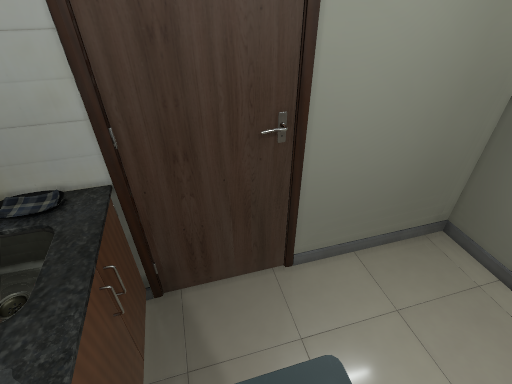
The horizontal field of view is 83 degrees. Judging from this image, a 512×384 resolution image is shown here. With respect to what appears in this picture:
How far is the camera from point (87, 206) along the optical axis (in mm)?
1132

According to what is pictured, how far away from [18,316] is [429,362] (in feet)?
5.691

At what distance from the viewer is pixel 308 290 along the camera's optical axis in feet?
5.865

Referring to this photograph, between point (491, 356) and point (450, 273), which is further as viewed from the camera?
point (450, 273)

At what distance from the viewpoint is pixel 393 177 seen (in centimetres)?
173.4

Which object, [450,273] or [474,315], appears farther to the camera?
[450,273]

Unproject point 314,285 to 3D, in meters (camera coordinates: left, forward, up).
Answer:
(-0.370, 1.817, -0.592)

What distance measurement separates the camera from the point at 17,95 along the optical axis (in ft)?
3.203

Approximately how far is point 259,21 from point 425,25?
0.748m

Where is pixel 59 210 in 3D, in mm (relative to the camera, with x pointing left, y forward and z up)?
(762, 1113, -72)

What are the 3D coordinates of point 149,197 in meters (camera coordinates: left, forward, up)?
(0.502, 1.355, -0.026)

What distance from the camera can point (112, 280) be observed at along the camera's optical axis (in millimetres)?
1113

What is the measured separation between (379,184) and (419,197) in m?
0.397

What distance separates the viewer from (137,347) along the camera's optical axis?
130.1cm

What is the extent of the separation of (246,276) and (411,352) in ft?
3.248

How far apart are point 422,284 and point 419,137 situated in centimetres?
92.6

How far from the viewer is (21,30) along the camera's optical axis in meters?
0.885

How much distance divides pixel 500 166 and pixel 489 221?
367 millimetres

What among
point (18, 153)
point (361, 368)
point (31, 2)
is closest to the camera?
point (31, 2)

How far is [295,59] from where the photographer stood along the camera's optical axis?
1173 millimetres

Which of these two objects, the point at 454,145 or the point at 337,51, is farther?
the point at 454,145

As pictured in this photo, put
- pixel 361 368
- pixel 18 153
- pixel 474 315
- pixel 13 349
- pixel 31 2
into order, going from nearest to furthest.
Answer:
1. pixel 13 349
2. pixel 31 2
3. pixel 18 153
4. pixel 361 368
5. pixel 474 315

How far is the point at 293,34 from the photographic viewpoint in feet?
3.662
